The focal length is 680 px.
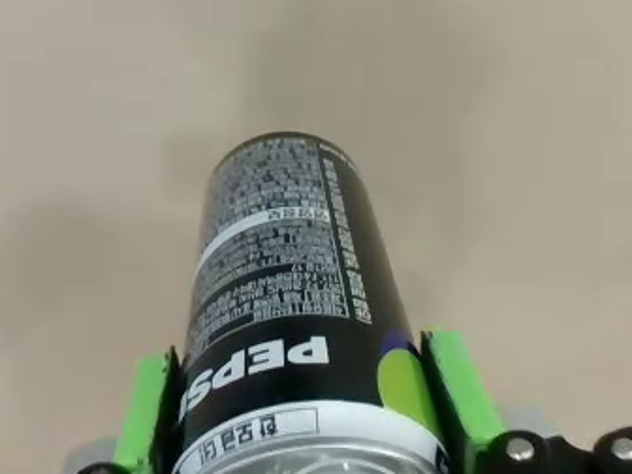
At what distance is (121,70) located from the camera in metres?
0.325

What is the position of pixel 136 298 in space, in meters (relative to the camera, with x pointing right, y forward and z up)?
(-0.096, 0.359, -0.034)

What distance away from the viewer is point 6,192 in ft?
1.108

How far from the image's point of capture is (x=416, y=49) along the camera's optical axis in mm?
334

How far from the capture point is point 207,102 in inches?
13.12

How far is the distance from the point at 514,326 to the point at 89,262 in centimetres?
23.9

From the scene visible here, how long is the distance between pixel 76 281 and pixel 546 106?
27.0 centimetres

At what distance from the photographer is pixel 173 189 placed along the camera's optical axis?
34.4 cm

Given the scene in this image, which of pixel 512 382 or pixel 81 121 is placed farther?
pixel 512 382

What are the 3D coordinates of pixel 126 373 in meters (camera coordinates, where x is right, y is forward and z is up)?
(-0.105, 0.372, -0.079)

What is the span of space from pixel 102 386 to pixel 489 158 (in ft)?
0.817

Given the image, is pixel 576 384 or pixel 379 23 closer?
pixel 379 23

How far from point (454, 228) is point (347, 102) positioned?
89 millimetres

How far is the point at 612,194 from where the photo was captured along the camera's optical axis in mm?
365

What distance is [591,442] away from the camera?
41.2 centimetres

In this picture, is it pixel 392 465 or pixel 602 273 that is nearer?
pixel 392 465

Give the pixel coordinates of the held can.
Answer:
(283, 322)

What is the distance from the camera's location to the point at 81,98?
0.328 m
